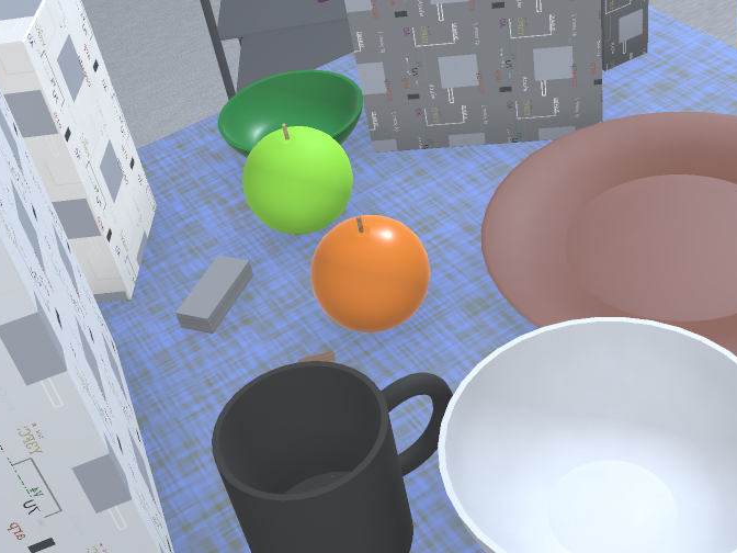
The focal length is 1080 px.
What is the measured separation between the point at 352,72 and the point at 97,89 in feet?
0.78

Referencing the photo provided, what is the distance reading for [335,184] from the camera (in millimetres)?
646

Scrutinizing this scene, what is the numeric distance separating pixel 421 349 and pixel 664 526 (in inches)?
6.58

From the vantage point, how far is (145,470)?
20.63 inches

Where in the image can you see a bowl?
(291,106)

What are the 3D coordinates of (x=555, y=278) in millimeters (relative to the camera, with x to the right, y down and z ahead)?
(105, 1, 601)

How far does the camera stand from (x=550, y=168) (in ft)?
2.19

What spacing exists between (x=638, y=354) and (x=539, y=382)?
49 millimetres

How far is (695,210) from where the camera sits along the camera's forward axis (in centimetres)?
63.2

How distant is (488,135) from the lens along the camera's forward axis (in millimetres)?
715

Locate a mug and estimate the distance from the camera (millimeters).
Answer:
[317,448], 518 millimeters

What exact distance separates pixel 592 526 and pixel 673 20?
1.503 ft

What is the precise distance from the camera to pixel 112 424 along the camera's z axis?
454 millimetres

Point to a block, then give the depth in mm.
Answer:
(214, 294), 632 mm

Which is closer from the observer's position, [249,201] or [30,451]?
[30,451]

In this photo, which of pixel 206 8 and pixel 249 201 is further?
pixel 206 8

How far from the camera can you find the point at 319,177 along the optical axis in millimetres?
640

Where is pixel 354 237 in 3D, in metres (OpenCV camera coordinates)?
(-0.007, -0.021, 0.573)

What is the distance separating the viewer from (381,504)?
453 mm
